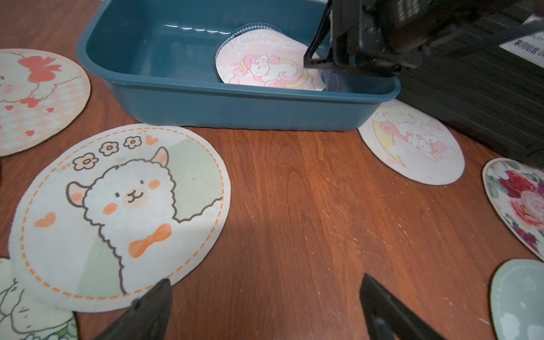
Query: is the alpaca coaster located at (118, 206) on the gripper's right side
Reply YES or NO.
Result: NO
Query: how much further forward from the jaw tips to the alpaca coaster located at (118, 206)
(in cm)
Result: 8.2
